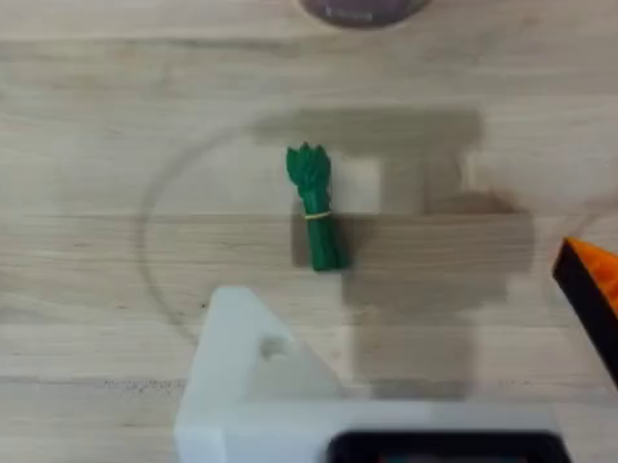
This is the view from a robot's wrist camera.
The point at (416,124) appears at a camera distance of 14.1in.
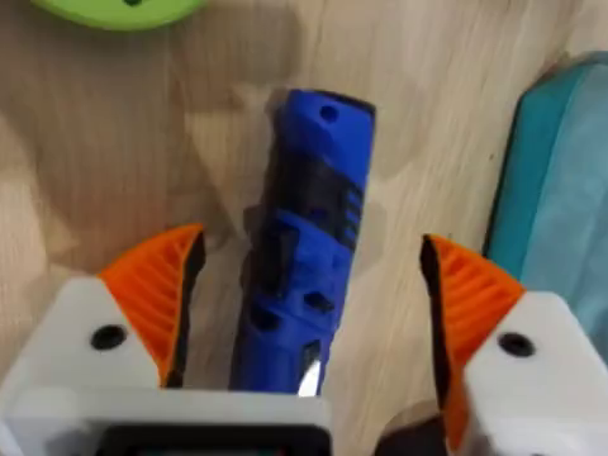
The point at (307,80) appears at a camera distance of 8.0in.
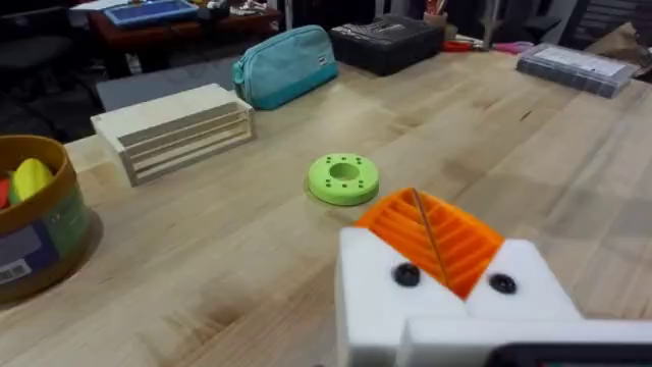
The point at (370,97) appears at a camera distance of 26.8in.
